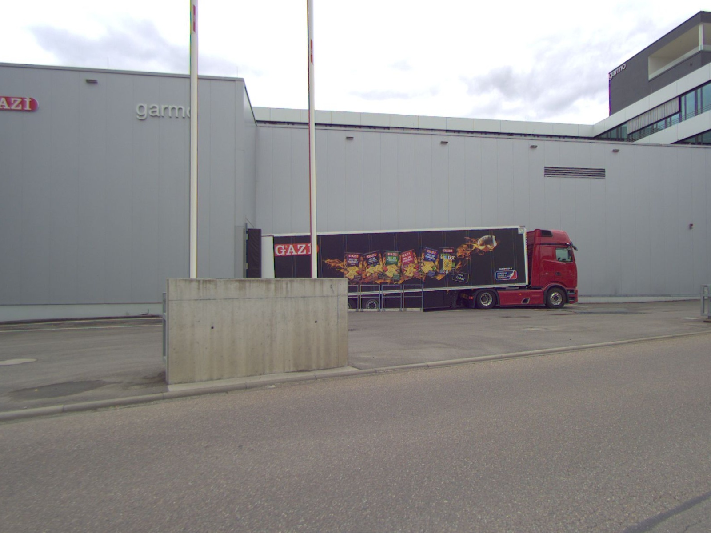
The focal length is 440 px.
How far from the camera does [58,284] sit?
17.4 m

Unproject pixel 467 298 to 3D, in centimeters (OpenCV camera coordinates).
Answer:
(557, 152, 2149)

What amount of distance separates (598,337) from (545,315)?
6.29 meters

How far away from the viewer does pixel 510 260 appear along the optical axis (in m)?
21.4

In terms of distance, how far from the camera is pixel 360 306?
1910cm

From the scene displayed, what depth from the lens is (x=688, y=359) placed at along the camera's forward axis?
7.65 metres

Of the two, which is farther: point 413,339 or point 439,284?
point 439,284

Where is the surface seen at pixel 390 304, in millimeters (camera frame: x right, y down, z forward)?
(1577, 1612, 19270)

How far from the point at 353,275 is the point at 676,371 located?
580 inches

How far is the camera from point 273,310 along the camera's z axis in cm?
653

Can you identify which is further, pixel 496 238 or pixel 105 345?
pixel 496 238

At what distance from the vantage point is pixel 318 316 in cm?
685

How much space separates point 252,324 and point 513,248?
17919mm

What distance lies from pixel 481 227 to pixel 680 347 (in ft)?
42.5

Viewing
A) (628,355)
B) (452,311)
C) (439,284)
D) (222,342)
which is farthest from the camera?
(439,284)

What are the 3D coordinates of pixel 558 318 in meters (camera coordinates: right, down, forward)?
(6.88, 1.68, 14.62)

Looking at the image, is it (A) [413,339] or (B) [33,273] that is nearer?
(A) [413,339]

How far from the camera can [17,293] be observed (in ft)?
56.7

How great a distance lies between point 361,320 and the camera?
566 inches

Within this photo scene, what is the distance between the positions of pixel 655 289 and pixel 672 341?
68.5 ft

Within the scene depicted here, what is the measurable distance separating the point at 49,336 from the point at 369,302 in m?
12.6

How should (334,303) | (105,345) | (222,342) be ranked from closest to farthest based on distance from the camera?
(222,342), (334,303), (105,345)

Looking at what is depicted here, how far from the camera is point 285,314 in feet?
21.7
